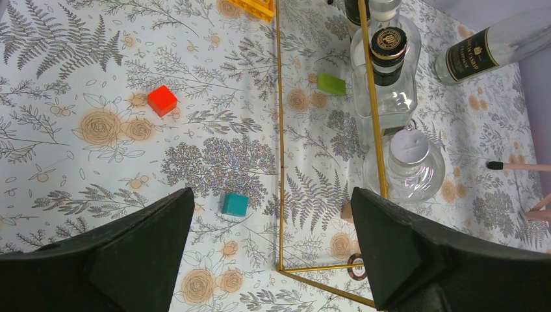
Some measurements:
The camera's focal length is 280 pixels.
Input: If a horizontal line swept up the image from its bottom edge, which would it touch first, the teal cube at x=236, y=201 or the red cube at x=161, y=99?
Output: the teal cube
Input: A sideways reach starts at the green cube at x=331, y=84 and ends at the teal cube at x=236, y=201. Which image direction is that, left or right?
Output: left
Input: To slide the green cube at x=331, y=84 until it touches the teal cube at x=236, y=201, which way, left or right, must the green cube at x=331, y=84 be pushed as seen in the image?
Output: left
